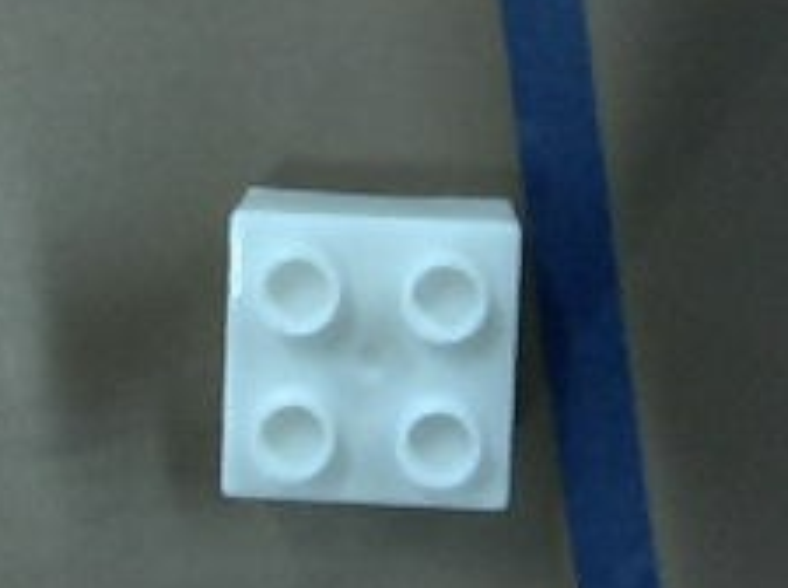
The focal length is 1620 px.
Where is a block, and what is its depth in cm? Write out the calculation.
Location: (372, 306)
Edge pixels: (363, 500), (378, 196)
Size in pixels = √((378 - 363)² + (500 - 196)²) = 304 px
Real size ≈ 3.4 cm
Distance from the camera = focal length · real size / size in pixels = 1620 · 3.4 / 304 = 18.1 cm
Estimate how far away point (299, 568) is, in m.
0.20
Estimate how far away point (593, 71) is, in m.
0.20
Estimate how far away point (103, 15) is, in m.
0.20
